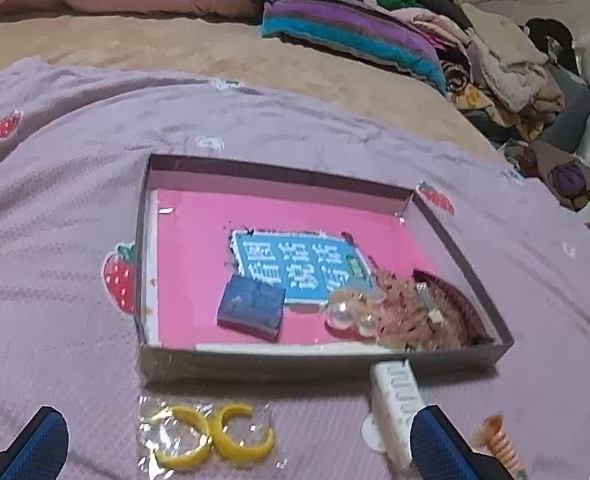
Depth reading at the surface at (42,269)? No need to be exact.
Answer:
Looks like 11 inches.
Looking at this photo, is the surface at (1,166) farther from the camera than the surface at (300,436)? Yes or no?
Answer:
Yes
please estimate depth for the surface at (158,472)
No need to be exact.
Answer:
Its depth is about 8 inches.
How far back from the lens is the surface at (32,435)? No need to be exact.
Answer:
3 inches.
Depth to the surface at (581,307), please. No need to be exact.
Answer:
It's about 19 inches away.
